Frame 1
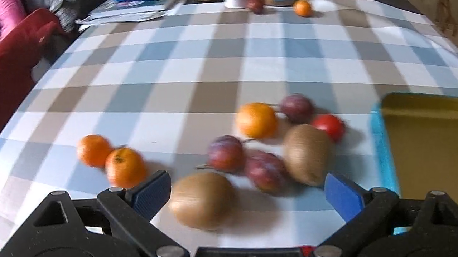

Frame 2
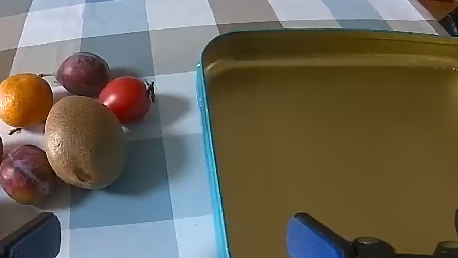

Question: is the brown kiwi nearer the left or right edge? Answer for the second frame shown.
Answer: left

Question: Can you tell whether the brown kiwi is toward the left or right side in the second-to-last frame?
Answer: right

